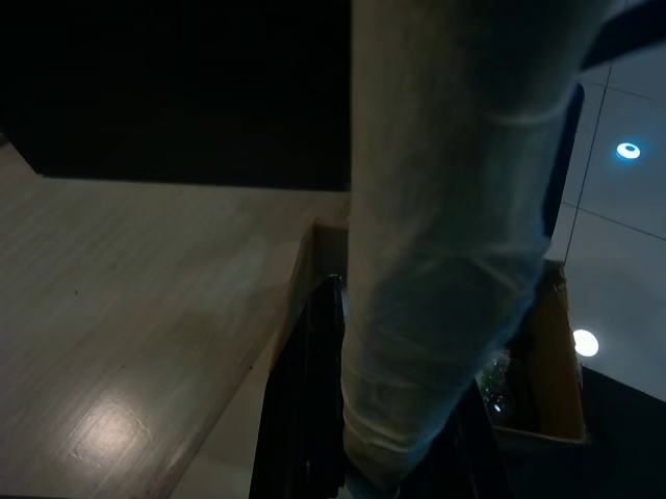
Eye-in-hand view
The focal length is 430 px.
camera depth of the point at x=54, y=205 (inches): 37
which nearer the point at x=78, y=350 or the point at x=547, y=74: point at x=547, y=74
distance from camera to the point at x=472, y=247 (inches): 4
